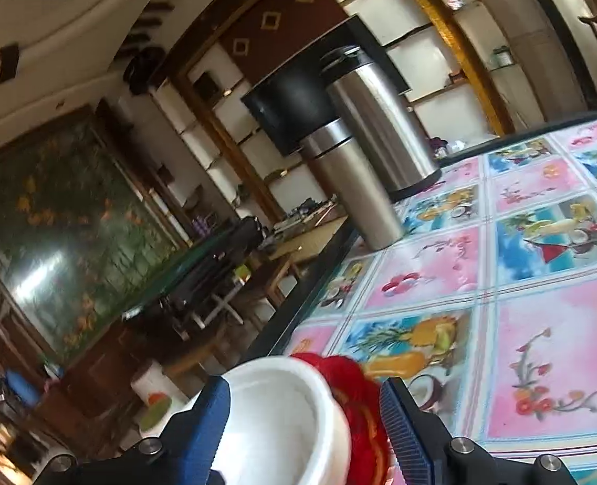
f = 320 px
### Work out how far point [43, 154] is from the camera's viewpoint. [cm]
I'd estimate 242.2 centimeters.

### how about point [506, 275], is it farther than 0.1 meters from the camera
yes

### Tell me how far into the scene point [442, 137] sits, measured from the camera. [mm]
Roughly 2226 millimeters from the viewpoint.

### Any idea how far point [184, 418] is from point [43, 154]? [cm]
Roughly 358.9 centimeters in a straight line.

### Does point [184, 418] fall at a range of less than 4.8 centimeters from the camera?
no

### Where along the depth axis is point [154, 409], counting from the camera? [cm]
Estimated at 128.9 centimeters.

